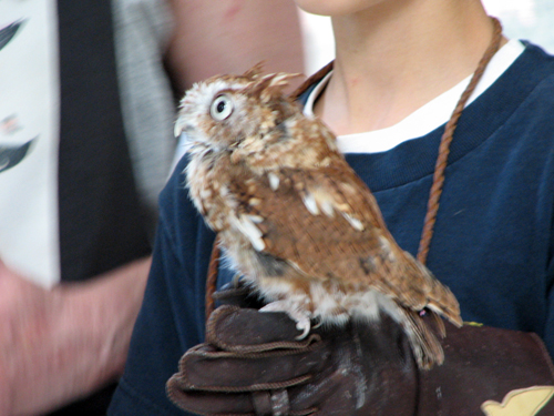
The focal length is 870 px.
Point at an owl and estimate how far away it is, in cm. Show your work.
Pixel: (301, 213)
Endpoints: (188, 91), (437, 362)
Apparent size = sqrt((437 - 188)**2 + (362 - 91)**2) = 368 px
Real size ~ 20.4 cm
Depth = focal length * real size / apparent size = 870 * 20.4 / 368 = 48.2 cm
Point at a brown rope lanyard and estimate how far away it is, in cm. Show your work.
Pixel: (437, 169)
Endpoints: (206, 317), (501, 40)
Apparent size = sqrt((501 - 206)**2 + (317 - 40)**2) = 405 px
Real size ~ 24.0 cm
Depth = focal length * real size / apparent size = 870 * 24.0 / 405 = 51.6 cm
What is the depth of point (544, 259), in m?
0.489
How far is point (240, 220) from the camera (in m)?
0.474
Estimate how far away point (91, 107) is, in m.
0.650
